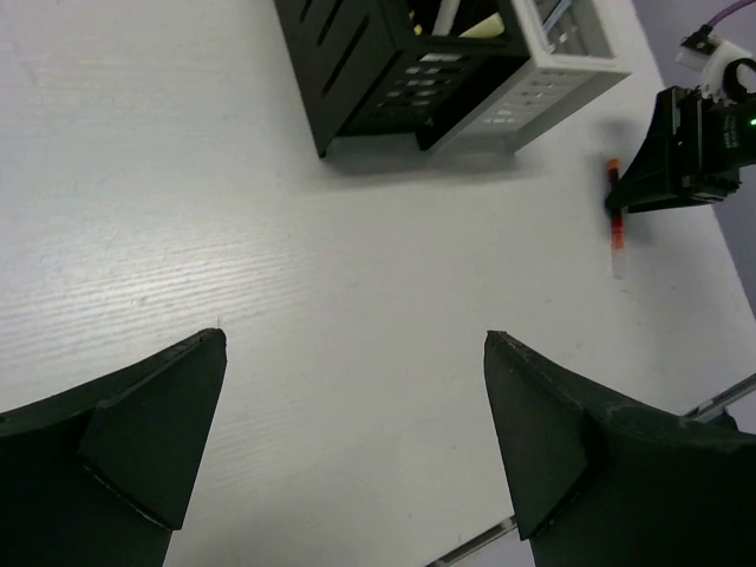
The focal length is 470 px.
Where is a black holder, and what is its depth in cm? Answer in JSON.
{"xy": [373, 77], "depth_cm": 27.2}
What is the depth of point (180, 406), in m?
0.115
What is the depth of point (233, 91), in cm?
34.5
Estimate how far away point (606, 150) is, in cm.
53.2
